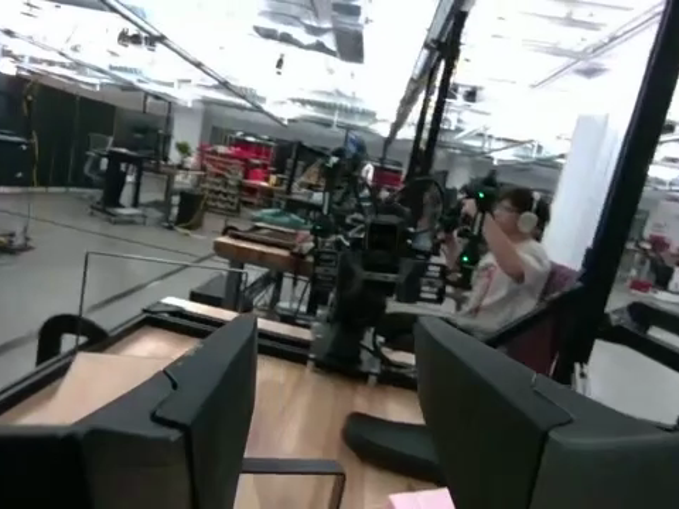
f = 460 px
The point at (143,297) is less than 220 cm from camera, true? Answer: nope
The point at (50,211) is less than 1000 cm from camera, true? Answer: yep
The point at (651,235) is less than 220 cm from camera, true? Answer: nope
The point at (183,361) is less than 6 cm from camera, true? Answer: nope
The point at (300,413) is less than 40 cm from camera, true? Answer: nope
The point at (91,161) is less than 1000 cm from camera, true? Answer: yep
